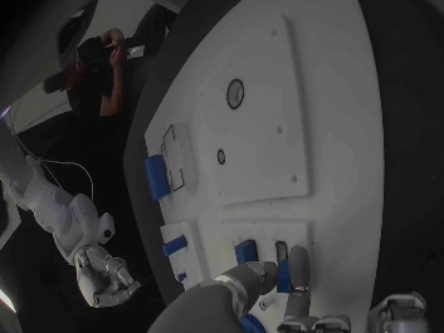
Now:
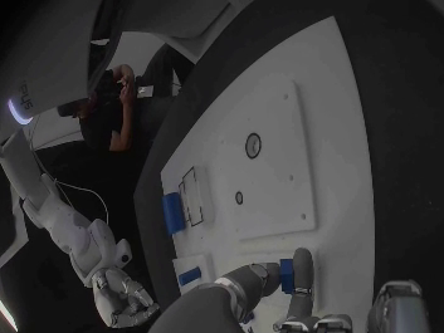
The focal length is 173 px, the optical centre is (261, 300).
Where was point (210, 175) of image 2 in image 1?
[192, 132]
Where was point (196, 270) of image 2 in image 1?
[182, 239]
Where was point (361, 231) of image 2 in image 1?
[367, 204]
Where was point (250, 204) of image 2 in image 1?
[234, 163]
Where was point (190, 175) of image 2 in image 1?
[170, 134]
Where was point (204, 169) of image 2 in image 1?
[184, 126]
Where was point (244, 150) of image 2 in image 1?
[225, 100]
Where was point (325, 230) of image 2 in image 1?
[321, 198]
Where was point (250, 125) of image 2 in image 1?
[233, 70]
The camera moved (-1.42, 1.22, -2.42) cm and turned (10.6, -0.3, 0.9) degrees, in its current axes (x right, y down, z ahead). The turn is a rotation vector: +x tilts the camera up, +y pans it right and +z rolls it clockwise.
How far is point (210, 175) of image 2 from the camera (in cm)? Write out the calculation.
In image 1: (192, 132)
Lens distortion: too large to triangulate
Depth by eye ≈ 21.6 cm
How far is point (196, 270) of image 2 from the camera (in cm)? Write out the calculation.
In image 1: (182, 239)
Lens distortion: too large to triangulate
Depth by eye ≈ 28.6 cm
